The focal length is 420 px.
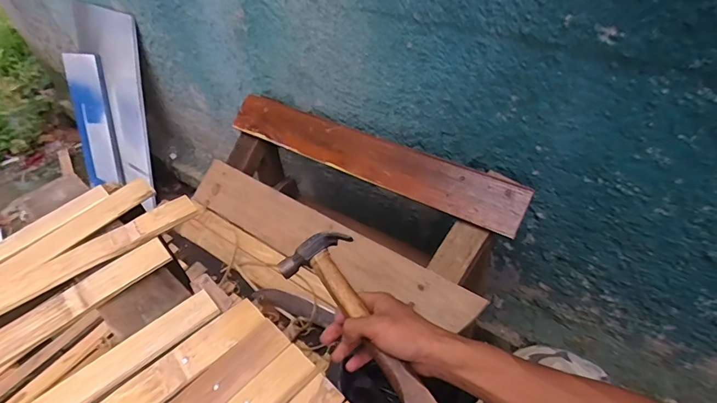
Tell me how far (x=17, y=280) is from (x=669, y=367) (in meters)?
1.054

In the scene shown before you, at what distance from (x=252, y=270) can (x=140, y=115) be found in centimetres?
74.9

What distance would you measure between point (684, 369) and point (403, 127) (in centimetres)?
72.0

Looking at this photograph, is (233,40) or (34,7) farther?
(34,7)

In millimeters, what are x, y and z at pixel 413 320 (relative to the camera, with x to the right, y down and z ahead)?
(56, 122, 433)

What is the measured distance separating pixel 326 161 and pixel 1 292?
0.551 m

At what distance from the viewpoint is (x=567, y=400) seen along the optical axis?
40.0cm

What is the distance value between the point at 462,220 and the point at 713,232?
36.3 cm

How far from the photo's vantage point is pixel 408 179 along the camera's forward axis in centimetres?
76.0

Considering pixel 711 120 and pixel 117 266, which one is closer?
pixel 117 266

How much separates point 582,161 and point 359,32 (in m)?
0.424

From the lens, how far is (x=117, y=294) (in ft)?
1.143

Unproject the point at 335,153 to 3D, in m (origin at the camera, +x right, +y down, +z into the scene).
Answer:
(-0.044, -0.094, 0.821)

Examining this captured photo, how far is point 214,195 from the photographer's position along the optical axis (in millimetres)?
901

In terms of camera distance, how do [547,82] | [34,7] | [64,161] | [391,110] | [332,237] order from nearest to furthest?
[332,237], [547,82], [391,110], [34,7], [64,161]

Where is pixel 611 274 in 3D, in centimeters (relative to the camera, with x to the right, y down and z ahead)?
(46.7, 13.4, 78.2)

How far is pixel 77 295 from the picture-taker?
0.343 metres

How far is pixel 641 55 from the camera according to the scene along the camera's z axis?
531mm

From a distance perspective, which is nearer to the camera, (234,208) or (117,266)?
(117,266)

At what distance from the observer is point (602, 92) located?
582mm

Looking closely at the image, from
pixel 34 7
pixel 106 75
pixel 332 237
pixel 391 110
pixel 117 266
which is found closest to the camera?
pixel 117 266

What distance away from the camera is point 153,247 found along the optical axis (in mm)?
367

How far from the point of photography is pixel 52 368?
0.714m
